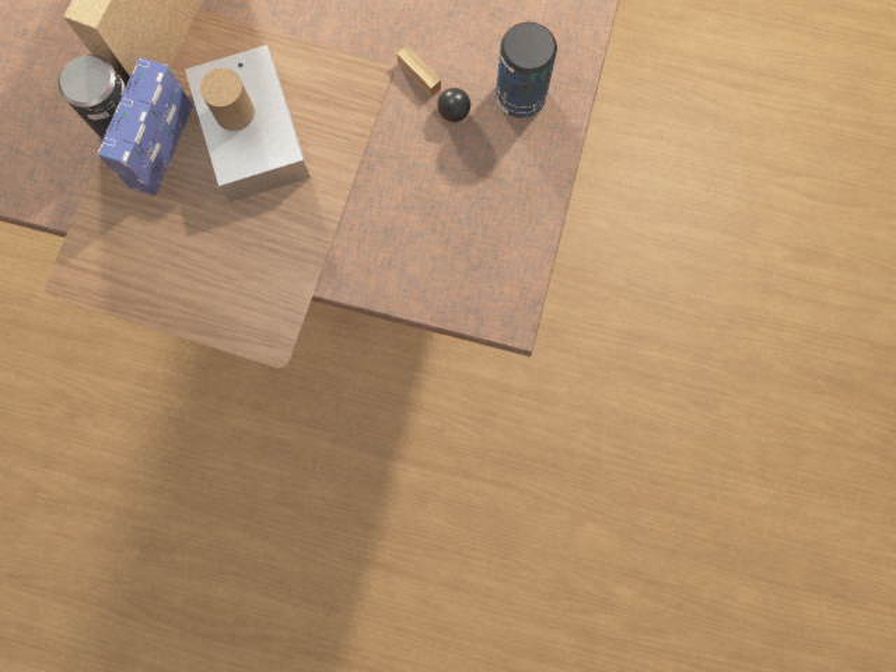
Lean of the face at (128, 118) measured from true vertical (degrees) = 90
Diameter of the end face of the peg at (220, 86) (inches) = 2
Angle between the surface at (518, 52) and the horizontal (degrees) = 0
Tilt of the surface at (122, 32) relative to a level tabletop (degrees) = 90
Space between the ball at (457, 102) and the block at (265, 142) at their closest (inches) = 7
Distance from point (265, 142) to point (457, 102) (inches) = 9
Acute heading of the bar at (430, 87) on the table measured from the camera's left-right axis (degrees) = 48
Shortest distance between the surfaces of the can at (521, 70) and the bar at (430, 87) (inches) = 3
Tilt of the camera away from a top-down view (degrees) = 12
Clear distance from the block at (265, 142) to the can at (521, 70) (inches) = 10
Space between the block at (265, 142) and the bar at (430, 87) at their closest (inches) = 6
